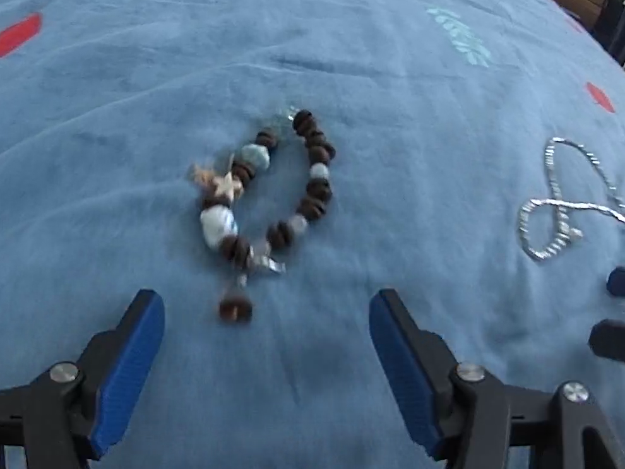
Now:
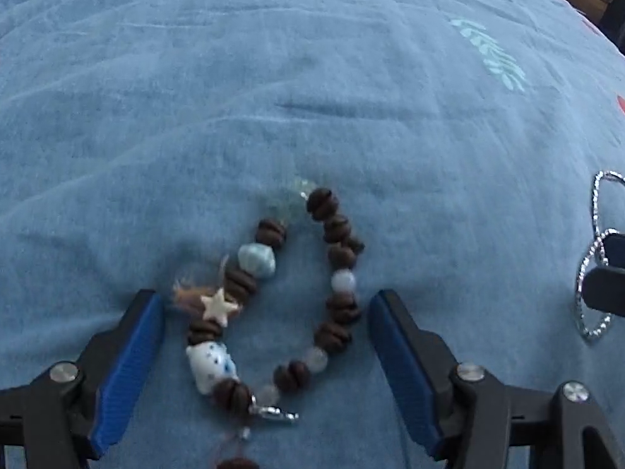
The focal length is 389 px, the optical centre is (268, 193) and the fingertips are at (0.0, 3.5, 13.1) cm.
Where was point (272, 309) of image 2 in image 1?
[266, 193]
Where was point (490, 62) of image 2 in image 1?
[458, 43]
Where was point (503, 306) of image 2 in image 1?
[451, 211]
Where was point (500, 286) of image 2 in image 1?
[448, 195]
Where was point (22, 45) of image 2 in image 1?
[64, 12]
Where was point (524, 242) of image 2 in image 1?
[471, 171]
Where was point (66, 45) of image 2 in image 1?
[103, 14]
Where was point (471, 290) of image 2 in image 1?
[425, 194]
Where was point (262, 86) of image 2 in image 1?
[261, 47]
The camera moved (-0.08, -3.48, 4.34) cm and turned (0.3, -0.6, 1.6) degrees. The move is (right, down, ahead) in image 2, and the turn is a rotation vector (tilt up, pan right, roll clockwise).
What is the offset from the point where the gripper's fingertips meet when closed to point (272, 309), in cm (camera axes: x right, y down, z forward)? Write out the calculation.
Match in image 1: (266, 193)
Lens distortion: small
With the camera's turn undone = (266, 193) rotated by (-0.3, 0.6, -1.6) degrees = (270, 195)
Shift in y = 195 - 309 = -114 px
Pixels from centre = 195 - 193 = 2 px
Depth = (focal length * move down - pixels from centre * move ahead) / shift = (389 * (-3.48) - 2 * 4.34) / (-114) = (-1353.72 - 8.68) / (-114) = -1362.4 / (-114) = 12.0 cm
Right of the camera ~ 0.1 cm
Down from the camera ~ 3.7 cm
From the fingertips = (right, down, depth) - fingertips = (0.1, 3.7, 12.0) - (0.0, 3.5, 13.1) = (0.1, 0.2, -1.1) cm
Is that point where the fingertips would close? yes
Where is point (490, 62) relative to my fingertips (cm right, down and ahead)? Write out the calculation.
Match in image 1: (458, 43)
Lens distortion: too large to triangulate
Estimated depth ~ 23.3 cm
Right of the camera ~ 15.8 cm
Down from the camera ~ -9.3 cm
From the fingertips = (right, down, depth) - fingertips = (15.8, -9.3, 23.3) - (0.0, 3.5, 13.1) = (15.8, -12.8, 10.2) cm
Is that point where the fingertips would close? no
